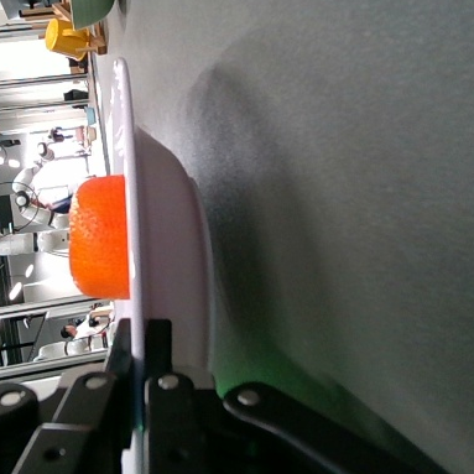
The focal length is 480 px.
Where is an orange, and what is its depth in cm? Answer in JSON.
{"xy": [97, 214], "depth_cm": 19.7}
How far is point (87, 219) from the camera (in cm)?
19.8
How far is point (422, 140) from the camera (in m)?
0.08
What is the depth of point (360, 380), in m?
0.11
